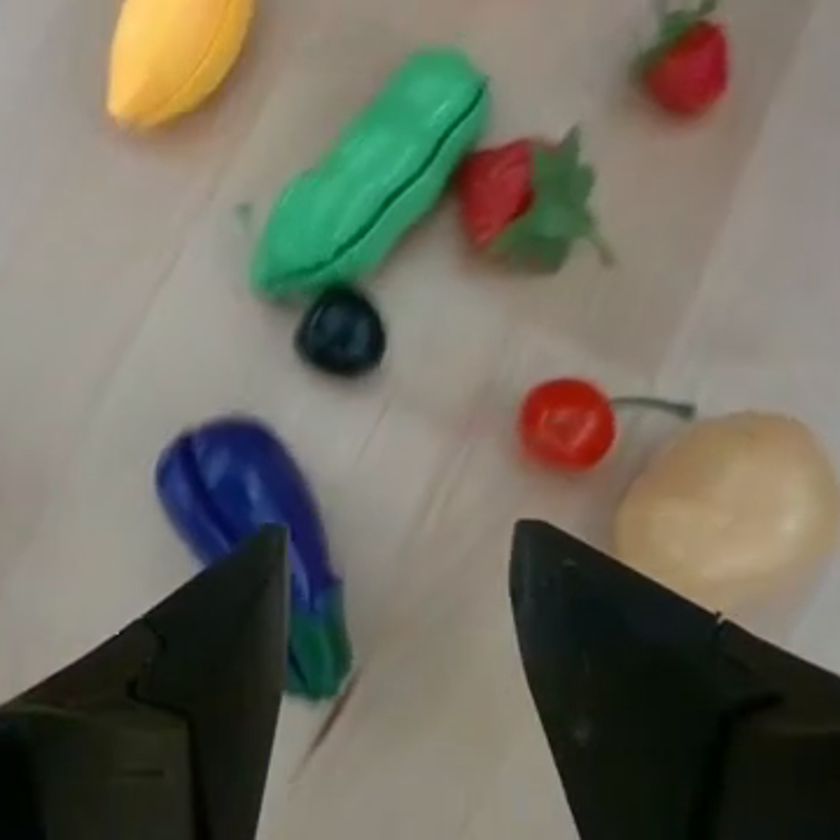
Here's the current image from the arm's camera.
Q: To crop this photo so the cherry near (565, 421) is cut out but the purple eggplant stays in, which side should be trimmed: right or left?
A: right
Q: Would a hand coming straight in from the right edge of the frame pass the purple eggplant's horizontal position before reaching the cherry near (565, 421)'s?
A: no
